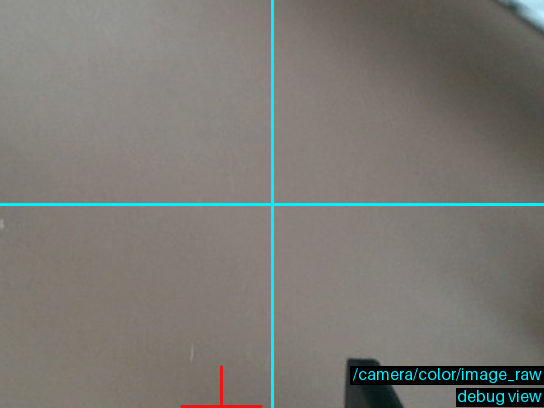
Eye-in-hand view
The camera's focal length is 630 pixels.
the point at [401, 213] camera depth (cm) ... 62
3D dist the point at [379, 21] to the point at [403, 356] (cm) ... 32
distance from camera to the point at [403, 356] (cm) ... 63
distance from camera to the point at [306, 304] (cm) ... 62
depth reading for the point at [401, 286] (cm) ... 63
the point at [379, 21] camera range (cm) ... 61
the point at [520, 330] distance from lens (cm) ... 64
